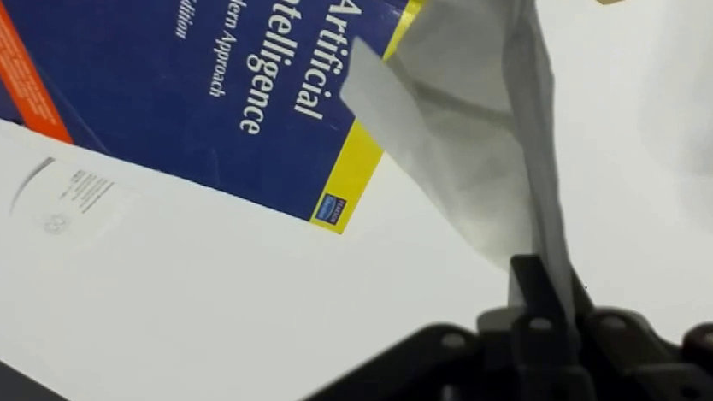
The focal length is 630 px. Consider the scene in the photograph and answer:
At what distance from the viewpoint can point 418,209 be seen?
0.473 m

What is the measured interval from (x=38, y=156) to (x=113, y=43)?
179mm

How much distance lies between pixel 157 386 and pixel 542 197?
2.183 ft

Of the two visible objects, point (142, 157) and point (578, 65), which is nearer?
point (578, 65)

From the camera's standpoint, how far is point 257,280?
0.559 metres

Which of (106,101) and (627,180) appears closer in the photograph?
(106,101)

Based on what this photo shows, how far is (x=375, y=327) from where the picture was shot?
58.7 cm

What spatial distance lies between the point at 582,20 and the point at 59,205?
1.366 feet

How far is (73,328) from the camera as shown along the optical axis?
2.152 feet

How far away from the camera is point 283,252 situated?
52.9 centimetres

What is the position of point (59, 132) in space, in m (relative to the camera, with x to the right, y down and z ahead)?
(-0.181, -0.042, 0.412)

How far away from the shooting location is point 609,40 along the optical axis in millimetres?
357

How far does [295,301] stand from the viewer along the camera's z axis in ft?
1.884

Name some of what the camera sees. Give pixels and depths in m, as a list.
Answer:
- tissue [461, 131]: 0.167 m

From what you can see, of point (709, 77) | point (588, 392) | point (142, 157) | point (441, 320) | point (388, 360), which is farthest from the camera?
point (441, 320)

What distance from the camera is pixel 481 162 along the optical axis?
167 millimetres

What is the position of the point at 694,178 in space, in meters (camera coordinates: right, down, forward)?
(0.236, -0.016, 0.417)

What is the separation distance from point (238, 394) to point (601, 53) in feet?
1.761
